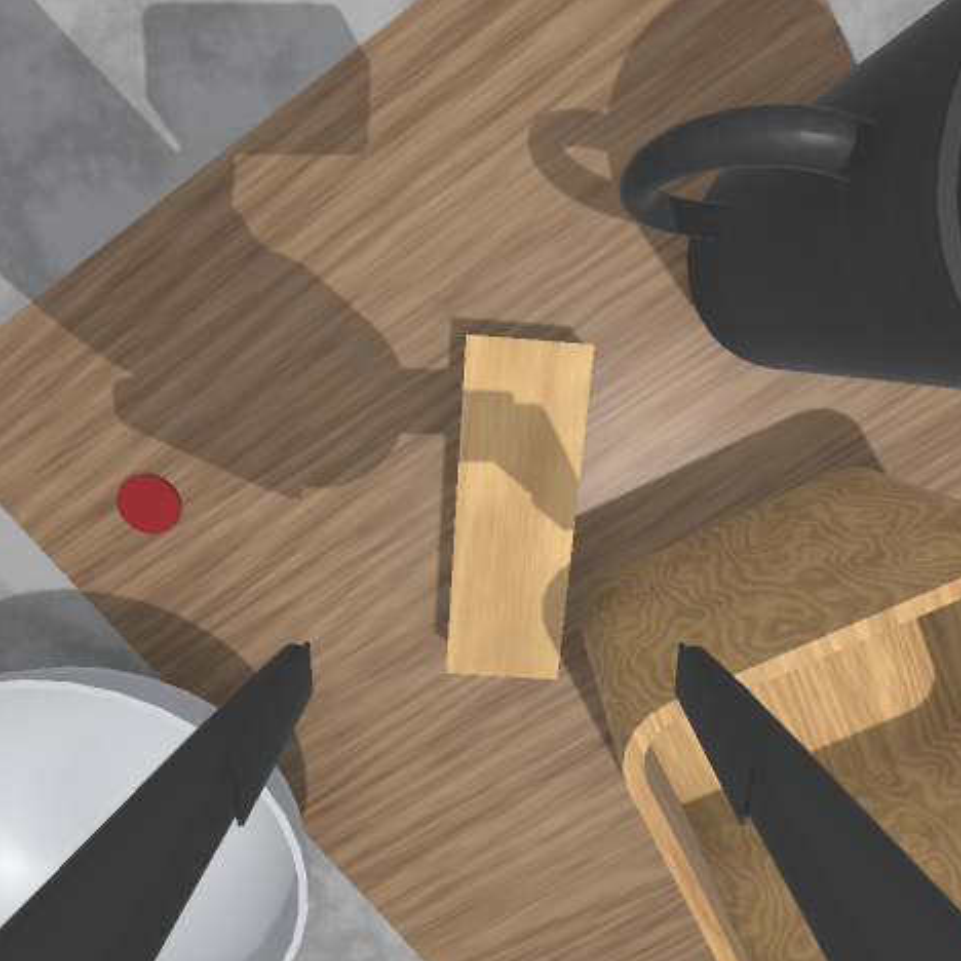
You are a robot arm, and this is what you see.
How far must I push the gripper forward so the fingertips line up with the block? Reply in plain English.
The approach-axis offset between the TCP and the block is 6.6 cm.
How far must I push the gripper forward so the fingertips line up with the bowl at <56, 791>? Reply in plain English.
The approach-axis offset between the TCP and the bowl is 8.2 cm.
How far must I push the gripper forward so the fingertips line up with the coin? Reply in plain English.
The approach-axis offset between the TCP and the coin is 8.4 cm.
How far must I push the gripper forward so the fingertips line up with pixel <838, 666>? Reply in plain English.
The approach-axis offset between the TCP and pixel <838, 666> is 8.5 cm.
How far must I push the gripper forward so the fingertips line up with the bin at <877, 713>? Reply in plain English.
The approach-axis offset between the TCP and the bin is 8.5 cm.
How far must I push the gripper forward so the fingertips line up with pixel <543, 941>? Reply in plain English.
The approach-axis offset between the TCP and pixel <543, 941> is 8.7 cm.
What's the hand-relative offset to the mug? Reply in plain English.
Measured from the fingertips in the gripper frame, the mug lies 6.8 cm to the right, 9.8 cm up and 1.5 cm back.
